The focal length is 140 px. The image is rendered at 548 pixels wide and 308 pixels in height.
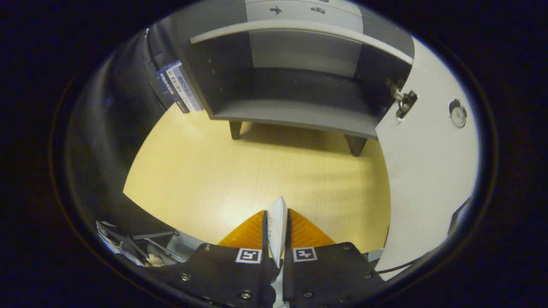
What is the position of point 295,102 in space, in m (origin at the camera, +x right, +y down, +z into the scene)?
(0.036, -0.129, 0.255)

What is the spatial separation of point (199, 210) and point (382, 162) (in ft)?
1.55

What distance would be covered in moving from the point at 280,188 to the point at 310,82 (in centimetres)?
30.9

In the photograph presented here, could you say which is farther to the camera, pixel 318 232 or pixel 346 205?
pixel 346 205

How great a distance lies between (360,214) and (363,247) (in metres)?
0.09

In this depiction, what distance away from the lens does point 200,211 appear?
0.25m

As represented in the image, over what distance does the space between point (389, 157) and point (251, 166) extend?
26.9cm

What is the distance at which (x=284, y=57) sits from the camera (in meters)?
0.34

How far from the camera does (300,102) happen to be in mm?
256

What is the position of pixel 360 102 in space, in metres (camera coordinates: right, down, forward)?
(0.193, -0.152, 0.259)

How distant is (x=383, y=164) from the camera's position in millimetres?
298

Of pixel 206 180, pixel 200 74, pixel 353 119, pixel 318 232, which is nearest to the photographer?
pixel 318 232

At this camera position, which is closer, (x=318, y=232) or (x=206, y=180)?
(x=318, y=232)

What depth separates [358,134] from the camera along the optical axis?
0.21 metres

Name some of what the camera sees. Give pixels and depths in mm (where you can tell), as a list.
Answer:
- blue-and-white labelled card (180, 85): 335 mm
- wooden tabletop (257, 171): 303 mm
- white door (428, 171)
- cabinet (299, 85): 298 mm
- round knob (458, 116)

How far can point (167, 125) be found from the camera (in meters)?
0.42

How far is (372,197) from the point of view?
256mm

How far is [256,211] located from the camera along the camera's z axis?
0.26 m
